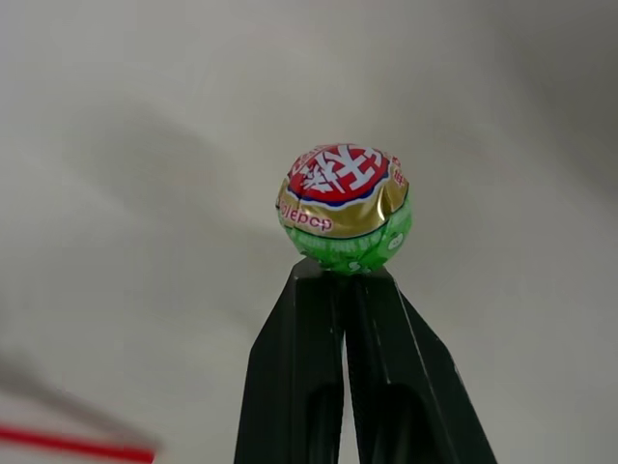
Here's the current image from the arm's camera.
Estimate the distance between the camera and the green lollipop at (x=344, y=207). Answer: 0.071 m
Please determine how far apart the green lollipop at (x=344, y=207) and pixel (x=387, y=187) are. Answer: 0.009 m
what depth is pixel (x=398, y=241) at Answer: 0.075 m
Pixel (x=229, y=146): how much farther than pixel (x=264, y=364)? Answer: 0.061 m
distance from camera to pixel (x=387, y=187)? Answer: 0.072 m
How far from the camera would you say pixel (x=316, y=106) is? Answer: 0.126 m
